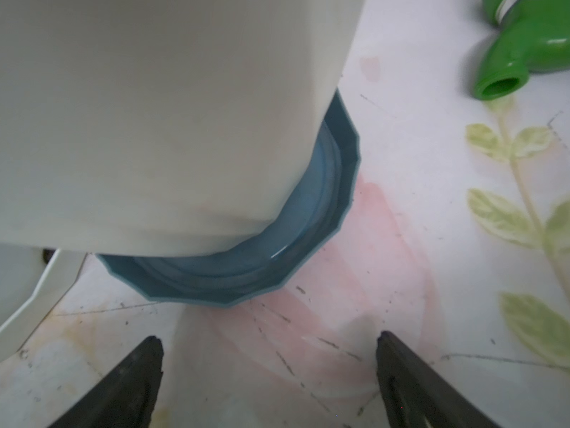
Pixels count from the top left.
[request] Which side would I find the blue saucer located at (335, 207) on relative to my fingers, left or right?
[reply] right
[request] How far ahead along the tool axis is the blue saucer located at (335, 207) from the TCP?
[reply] 4.3 cm
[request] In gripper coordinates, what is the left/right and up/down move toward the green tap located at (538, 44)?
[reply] 13.5 cm to the right; 10.3 cm up
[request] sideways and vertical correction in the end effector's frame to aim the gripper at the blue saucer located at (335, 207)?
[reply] 3.3 cm to the right; 3.6 cm up
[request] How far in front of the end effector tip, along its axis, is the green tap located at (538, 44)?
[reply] 8.0 cm
